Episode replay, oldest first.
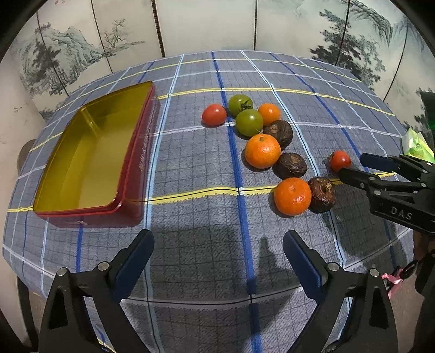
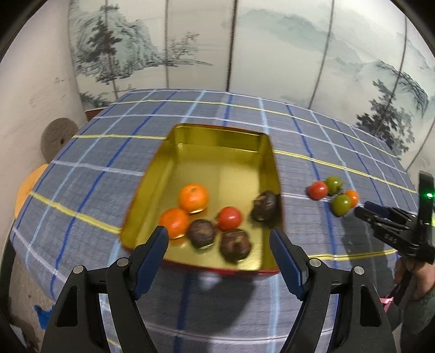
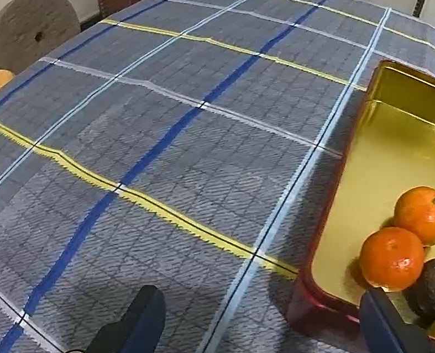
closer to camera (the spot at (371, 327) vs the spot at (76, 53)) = The spot at (371, 327).
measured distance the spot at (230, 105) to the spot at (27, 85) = 230 mm.
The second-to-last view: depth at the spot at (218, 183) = 264 mm.
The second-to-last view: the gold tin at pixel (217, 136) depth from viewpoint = 302 mm.
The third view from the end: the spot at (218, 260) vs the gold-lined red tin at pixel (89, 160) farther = The gold-lined red tin at pixel (89, 160).
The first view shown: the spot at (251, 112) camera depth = 193 mm.
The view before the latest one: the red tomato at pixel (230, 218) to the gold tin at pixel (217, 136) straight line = 168 mm.
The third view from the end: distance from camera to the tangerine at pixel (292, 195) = 141 mm.
